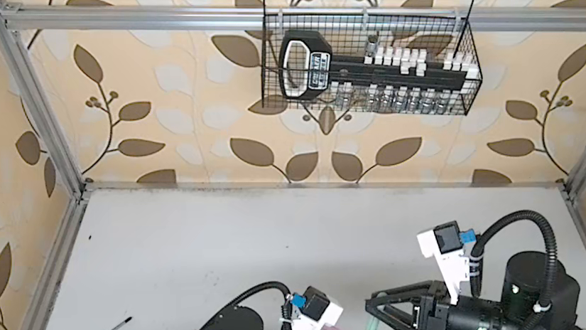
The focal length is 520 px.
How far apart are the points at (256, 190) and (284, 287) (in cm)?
57.7
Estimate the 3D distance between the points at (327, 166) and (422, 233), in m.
0.63
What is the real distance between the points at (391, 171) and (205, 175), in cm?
43.9
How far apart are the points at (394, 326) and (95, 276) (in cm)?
69.2
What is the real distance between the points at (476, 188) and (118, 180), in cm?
85.0
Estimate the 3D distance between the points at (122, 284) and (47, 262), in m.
0.22
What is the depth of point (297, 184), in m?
1.26
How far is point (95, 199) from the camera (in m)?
1.22
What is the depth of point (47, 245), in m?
1.18
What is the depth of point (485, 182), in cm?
125.4
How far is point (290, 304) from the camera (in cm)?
64.2
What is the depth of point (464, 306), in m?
0.60
